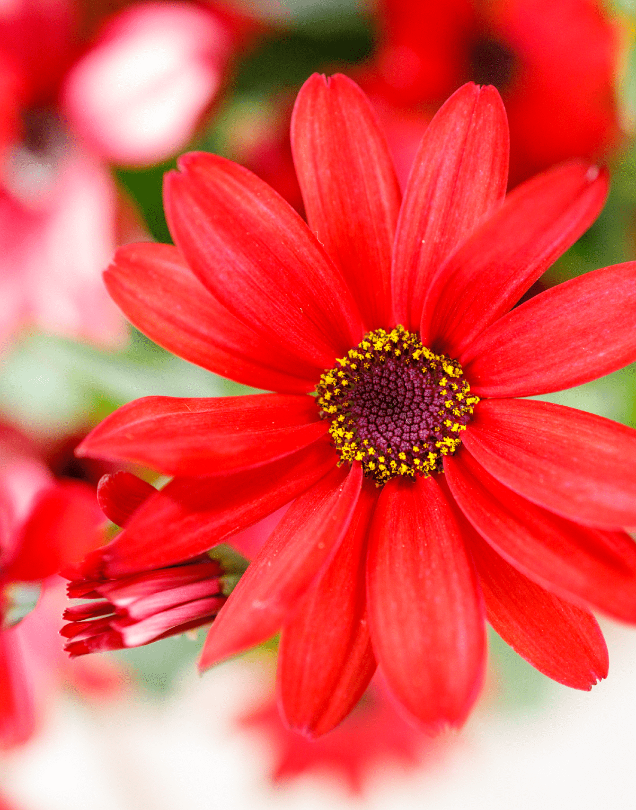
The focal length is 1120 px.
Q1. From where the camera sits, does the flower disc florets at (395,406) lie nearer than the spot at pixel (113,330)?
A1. yep

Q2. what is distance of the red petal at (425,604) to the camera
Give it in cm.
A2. about 8.5 cm

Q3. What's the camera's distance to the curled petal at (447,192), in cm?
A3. about 8.8 cm

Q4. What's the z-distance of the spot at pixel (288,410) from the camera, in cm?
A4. about 9.5 cm

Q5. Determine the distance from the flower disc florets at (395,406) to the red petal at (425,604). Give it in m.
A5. about 0.020 m

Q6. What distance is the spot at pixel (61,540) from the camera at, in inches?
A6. about 4.0 in

